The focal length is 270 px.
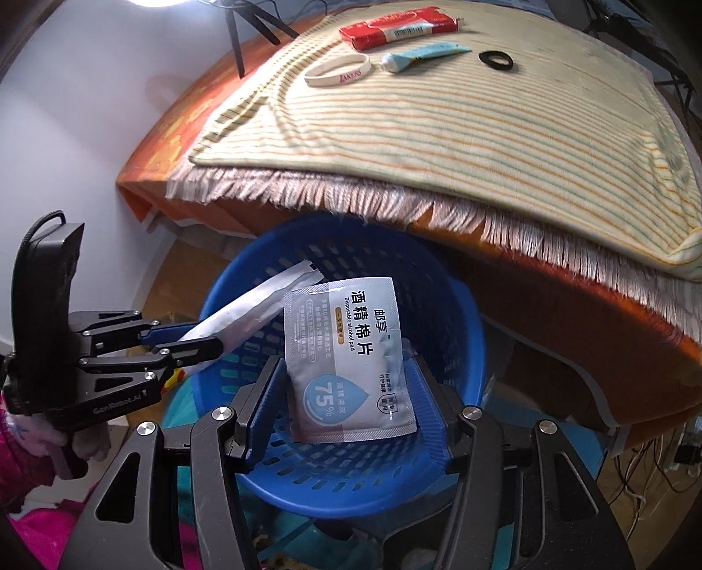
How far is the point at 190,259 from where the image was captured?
0.658 metres

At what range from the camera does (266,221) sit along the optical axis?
27.2 cm

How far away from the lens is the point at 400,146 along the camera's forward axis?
14.5 centimetres

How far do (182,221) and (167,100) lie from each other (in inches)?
16.99

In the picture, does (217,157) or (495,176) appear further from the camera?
(217,157)

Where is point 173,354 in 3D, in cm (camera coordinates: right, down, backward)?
(-10.9, 4.0, -14.3)

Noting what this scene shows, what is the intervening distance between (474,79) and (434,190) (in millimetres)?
127

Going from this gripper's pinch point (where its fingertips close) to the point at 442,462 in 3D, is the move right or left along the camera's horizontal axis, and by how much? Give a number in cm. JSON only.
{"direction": "right", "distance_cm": 2.6}

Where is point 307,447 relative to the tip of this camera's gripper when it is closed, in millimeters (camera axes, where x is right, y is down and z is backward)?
(-42, 133, -126)

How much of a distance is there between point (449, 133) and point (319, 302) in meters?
0.129

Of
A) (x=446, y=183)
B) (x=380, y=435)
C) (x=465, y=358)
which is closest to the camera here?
(x=380, y=435)

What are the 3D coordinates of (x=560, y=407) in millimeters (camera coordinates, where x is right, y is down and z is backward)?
(317, 171, -275)

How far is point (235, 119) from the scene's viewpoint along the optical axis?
0.227m

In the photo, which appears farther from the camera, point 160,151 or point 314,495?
point 160,151

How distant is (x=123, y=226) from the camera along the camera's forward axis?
55.9 cm

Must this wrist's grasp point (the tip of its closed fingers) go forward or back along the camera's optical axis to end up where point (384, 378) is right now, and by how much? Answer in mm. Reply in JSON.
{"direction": "back", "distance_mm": 19}

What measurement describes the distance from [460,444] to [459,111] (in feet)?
0.617

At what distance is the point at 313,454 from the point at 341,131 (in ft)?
0.971

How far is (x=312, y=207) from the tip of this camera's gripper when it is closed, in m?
0.093

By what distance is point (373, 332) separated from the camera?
0.387 feet

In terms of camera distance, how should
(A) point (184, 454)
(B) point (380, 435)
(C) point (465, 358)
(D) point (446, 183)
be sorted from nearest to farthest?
1. (A) point (184, 454)
2. (B) point (380, 435)
3. (D) point (446, 183)
4. (C) point (465, 358)

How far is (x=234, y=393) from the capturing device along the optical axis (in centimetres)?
23.8

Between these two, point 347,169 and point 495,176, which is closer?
point 495,176

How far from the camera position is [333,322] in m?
0.122

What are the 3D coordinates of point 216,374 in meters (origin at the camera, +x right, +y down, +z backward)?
(-0.123, 0.079, -0.228)

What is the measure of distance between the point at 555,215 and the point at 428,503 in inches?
15.68

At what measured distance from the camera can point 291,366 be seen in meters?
0.120
